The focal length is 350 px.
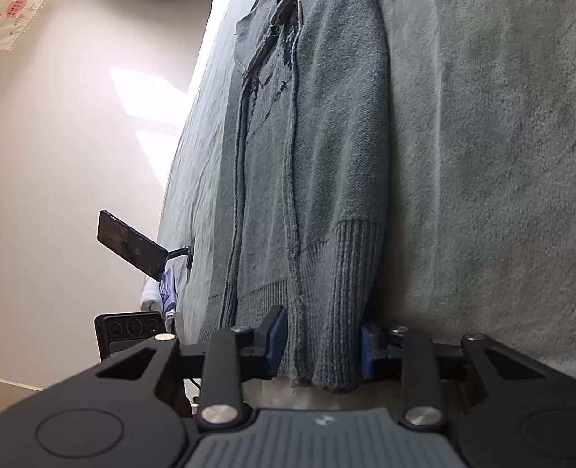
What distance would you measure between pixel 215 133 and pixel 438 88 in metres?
0.54

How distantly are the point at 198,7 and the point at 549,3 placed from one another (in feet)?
9.06

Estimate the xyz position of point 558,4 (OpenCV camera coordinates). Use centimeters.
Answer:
(9.5, -8.4, 7.5)

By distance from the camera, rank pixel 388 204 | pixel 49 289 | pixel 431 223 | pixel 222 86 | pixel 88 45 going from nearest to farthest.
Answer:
pixel 431 223
pixel 388 204
pixel 222 86
pixel 49 289
pixel 88 45

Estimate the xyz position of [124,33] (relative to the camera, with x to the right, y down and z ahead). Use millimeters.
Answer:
(-1146, -1341, 1892)

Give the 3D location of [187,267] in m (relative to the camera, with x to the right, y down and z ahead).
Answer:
(-0.192, 0.063, 0.639)

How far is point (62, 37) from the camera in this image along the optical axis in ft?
5.46

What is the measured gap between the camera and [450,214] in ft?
0.40

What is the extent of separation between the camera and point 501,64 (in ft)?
0.33

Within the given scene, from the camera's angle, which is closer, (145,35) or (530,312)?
(530,312)

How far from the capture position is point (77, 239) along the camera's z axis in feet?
5.22

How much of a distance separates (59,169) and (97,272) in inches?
24.02

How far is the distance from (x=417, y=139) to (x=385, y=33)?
3.17 inches

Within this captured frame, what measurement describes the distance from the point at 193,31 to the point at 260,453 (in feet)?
8.69

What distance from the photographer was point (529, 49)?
89 mm

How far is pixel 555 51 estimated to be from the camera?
8.0cm

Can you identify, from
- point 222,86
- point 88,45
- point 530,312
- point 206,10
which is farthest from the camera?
point 206,10

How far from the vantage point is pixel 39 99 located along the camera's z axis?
1569mm

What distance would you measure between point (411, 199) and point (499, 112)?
5.4 centimetres

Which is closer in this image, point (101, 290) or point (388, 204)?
point (388, 204)

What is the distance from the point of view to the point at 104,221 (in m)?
0.59

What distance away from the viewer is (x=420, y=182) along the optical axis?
13.7 centimetres

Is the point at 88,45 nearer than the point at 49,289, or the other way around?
the point at 49,289
